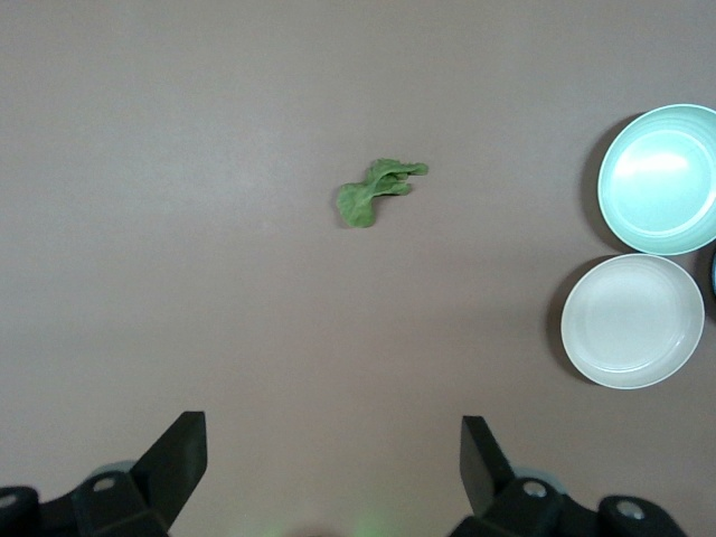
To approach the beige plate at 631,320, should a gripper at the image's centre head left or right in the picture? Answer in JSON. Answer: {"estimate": "right"}
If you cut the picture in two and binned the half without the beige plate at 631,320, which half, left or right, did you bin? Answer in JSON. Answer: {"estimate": "left"}
